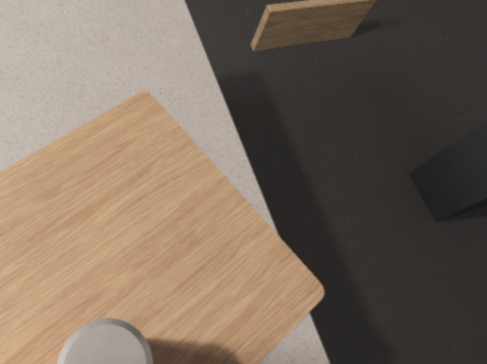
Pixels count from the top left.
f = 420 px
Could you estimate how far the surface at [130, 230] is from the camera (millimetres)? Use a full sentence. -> The estimated depth of the surface at [130, 230] from the camera is 390 mm.
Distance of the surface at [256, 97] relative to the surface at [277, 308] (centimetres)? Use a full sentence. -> The segment joining the surface at [277, 308] and the surface at [256, 97] has a length of 134.0 cm.
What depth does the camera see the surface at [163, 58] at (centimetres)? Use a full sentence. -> The distance from the camera to the surface at [163, 58] is 48.6 cm.
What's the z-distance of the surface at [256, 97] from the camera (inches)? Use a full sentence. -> Relative to the camera, the surface at [256, 97] sits at a depth of 65.4 in.
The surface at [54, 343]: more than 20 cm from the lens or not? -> Yes.
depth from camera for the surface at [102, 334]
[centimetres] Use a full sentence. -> The distance between the lens and the surface at [102, 334] is 22.7 cm.
